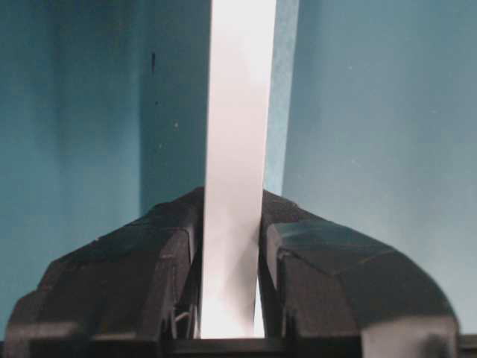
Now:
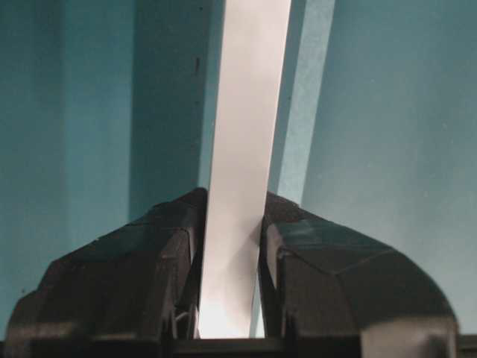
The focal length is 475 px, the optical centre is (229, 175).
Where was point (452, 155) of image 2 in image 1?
[443, 144]
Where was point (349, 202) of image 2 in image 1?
[334, 203]
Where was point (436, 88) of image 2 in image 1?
[419, 71]
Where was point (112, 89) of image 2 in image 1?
[65, 94]
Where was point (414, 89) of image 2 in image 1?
[395, 74]
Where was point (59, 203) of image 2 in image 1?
[18, 222]
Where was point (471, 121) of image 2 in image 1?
[461, 105]
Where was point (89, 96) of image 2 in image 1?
[40, 103]
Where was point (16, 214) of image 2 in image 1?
out of view
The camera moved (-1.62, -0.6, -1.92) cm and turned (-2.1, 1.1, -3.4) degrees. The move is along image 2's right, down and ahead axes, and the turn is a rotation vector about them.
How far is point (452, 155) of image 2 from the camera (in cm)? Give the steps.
Same point in image 1: (443, 144)
Lens distortion: small
With the camera's turn undone = (443, 144) rotated by (2.1, -1.1, 3.4) degrees = (435, 139)
Parallax in x = 435 - 452 = -17 px
Pixels from centre = 435 - 229 = 206 px
Depth = (focal length * move right - pixels from centre * move ahead) / parallax = (475 * (-1.62) - 206 * (-1.92)) / (-17) = (-769.5 - (-395.52)) / (-17) = -373.98 / (-17) = 22.0 cm
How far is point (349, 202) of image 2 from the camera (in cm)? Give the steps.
Same point in image 1: (334, 203)
Lens distortion: small
With the camera's turn undone = (334, 203) rotated by (2.1, -1.1, 3.4) degrees = (323, 191)
Parallax in x = 323 - 349 = -26 px
Pixels from centre = 323 - 229 = 94 px
Depth = (focal length * move right - pixels from centre * move ahead) / parallax = (475 * (-1.62) - 94 * (-1.92)) / (-26) = (-769.5 - (-180.48)) / (-26) = -589.02 / (-26) = 22.7 cm
